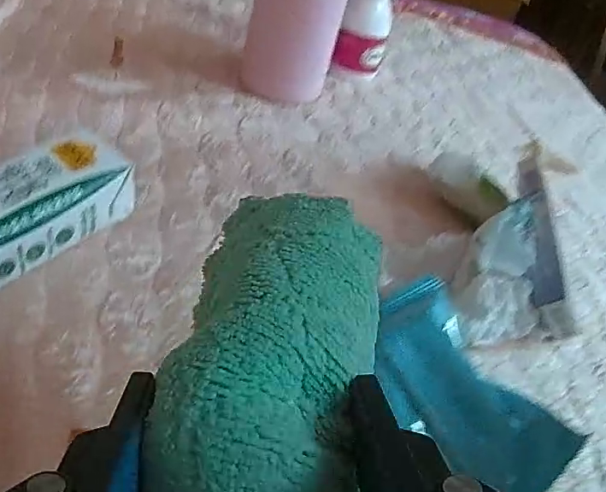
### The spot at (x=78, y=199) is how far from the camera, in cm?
23.5cm

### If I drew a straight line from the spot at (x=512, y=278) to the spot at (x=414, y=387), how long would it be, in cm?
9.3cm

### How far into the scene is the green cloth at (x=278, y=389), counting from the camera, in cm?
10.3cm

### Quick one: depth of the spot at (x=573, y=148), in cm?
48.9cm

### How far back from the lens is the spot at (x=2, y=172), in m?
0.229m

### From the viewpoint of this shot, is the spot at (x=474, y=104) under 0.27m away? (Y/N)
N

